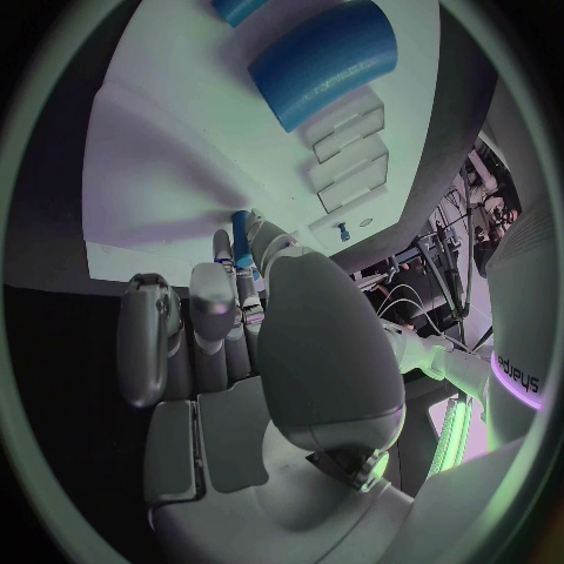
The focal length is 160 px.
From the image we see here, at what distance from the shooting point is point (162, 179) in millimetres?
82

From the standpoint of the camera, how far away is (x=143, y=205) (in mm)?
90

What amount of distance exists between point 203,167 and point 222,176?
1.6cm

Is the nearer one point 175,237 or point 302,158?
point 302,158

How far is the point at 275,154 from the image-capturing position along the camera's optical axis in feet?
0.326

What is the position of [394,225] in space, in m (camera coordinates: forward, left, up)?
(0.292, -0.263, 0.102)

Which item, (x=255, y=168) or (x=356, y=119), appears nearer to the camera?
(x=356, y=119)

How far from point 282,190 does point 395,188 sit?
16.1 cm

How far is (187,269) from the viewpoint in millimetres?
204

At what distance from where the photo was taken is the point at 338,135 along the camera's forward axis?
8.3 centimetres

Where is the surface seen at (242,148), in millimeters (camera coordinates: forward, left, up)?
(88, 24, 70)

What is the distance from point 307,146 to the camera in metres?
0.098

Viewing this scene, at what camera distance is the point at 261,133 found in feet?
0.270

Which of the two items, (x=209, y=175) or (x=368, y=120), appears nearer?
(x=368, y=120)

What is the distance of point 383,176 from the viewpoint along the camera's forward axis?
0.112m

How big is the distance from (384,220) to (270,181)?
24.1 centimetres

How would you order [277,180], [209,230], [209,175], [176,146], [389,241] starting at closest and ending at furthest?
[176,146] → [209,175] → [277,180] → [209,230] → [389,241]

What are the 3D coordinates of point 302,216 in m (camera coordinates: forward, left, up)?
(0.181, -0.029, 0.062)

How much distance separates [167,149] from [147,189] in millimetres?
33

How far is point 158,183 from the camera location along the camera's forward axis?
8.3 centimetres

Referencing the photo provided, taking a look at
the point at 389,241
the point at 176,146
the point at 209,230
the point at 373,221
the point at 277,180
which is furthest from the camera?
the point at 389,241
